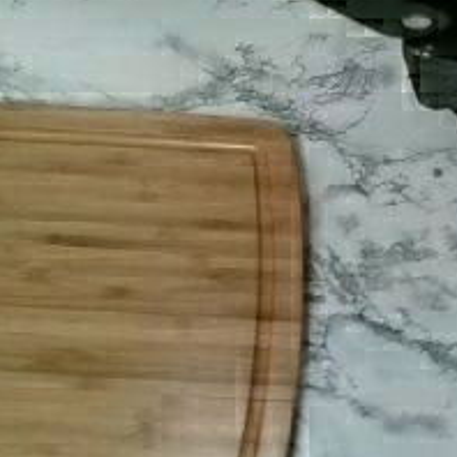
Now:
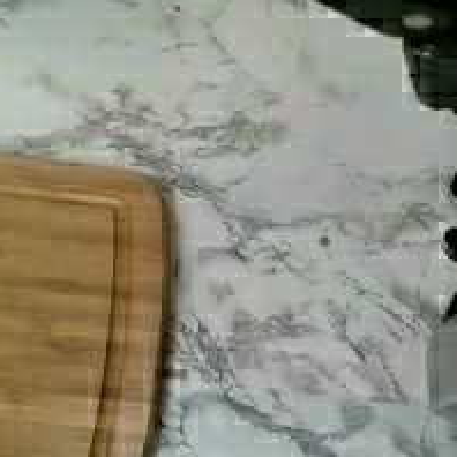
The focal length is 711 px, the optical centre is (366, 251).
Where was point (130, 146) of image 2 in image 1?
[256, 98]
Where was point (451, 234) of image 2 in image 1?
out of view
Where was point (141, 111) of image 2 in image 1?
[263, 66]
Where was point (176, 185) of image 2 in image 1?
[300, 131]
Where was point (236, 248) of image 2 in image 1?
[358, 184]
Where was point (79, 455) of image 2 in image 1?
[243, 370]
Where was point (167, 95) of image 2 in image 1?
[284, 49]
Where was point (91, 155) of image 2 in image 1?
[222, 108]
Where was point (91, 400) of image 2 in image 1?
[249, 322]
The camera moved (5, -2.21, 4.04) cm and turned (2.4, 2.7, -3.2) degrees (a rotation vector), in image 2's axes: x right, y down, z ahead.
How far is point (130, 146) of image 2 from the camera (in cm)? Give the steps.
Match in image 1: (256, 98)
Lens distortion: small
With the camera's turn undone = (256, 98) rotated by (-2.4, -2.7, 3.2) degrees = (230, 121)
Disparity in x = 230 − 130 = 100 px
Pixels from centre = 230 − 366 = -136 px
Depth = (focal length × move right − pixels from centre × move ahead) / disparity = (711 × 5 − (-136) × 4.04) / 100 = (3555 − (-549.44)) / 100 = 4104.44 / 100 = 41.0 cm
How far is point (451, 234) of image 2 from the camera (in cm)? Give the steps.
Match in image 1: out of view, so can't triangulate
Depth ≈ 35.8 cm
